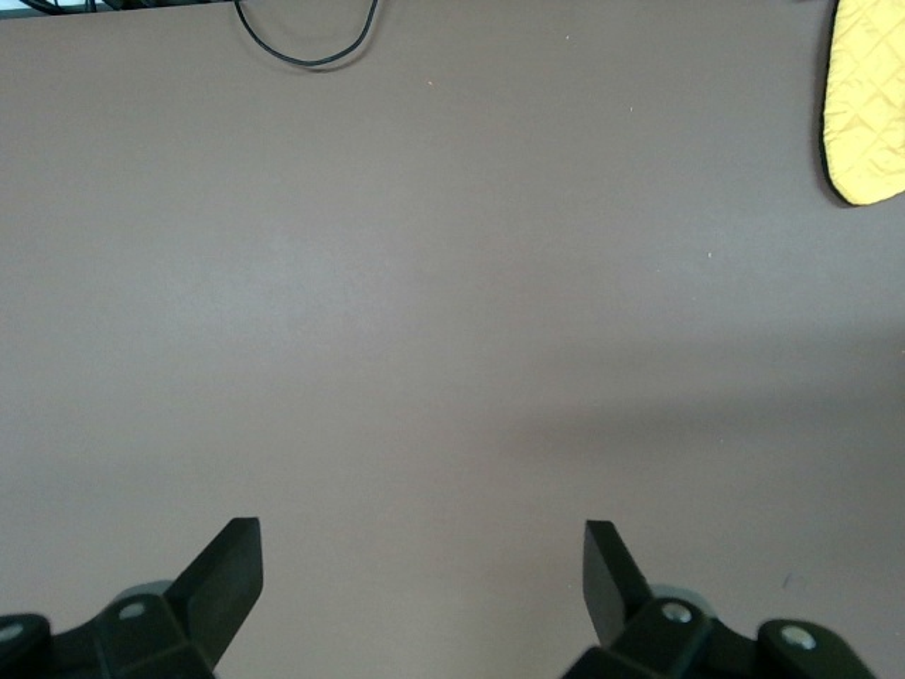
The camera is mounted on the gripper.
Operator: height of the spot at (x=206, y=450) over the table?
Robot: approximately 0.0 inches
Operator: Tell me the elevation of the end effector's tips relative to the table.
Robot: approximately 17.6 inches
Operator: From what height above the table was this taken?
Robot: approximately 23.9 inches
